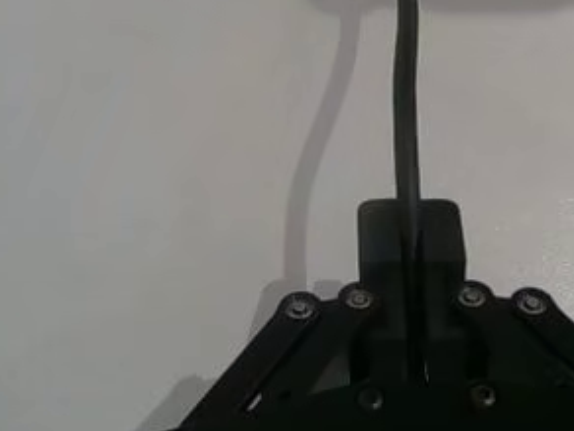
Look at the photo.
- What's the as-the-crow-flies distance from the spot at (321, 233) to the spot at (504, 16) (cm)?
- Somewhere around 9.6cm.
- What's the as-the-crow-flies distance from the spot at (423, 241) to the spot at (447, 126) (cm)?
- Somewhere around 7.2cm.
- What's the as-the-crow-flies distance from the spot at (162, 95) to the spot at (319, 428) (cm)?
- Somewhere around 13.8cm.
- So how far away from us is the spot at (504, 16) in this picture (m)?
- I'd say 0.242m.
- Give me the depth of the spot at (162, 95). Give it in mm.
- 230mm, roughly.
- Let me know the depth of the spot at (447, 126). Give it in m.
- Somewhere near 0.228m.
